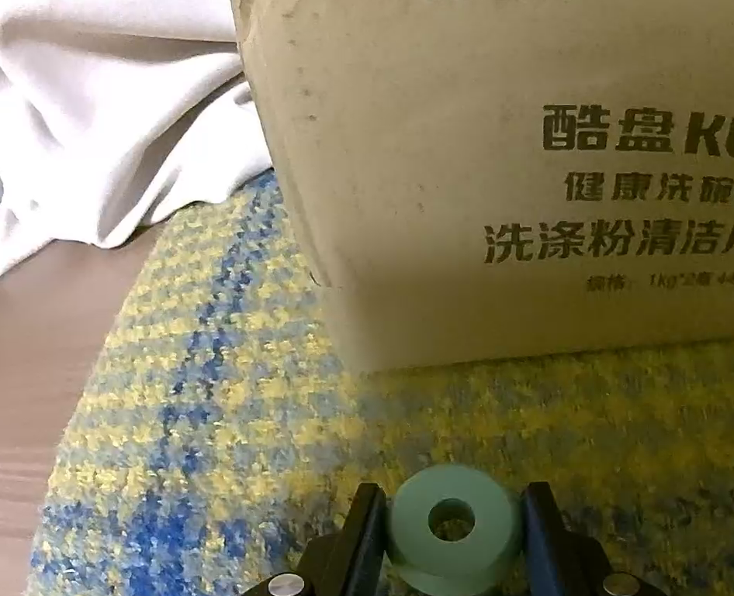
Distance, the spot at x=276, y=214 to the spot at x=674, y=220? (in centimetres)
23
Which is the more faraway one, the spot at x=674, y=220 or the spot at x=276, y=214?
spot at x=276, y=214
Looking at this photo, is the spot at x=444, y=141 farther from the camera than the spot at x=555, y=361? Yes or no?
no
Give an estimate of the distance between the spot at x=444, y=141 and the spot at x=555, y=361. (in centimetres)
9
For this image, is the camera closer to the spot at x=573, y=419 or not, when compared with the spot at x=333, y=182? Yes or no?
no
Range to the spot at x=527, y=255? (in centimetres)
13
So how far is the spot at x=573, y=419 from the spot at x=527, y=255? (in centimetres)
6
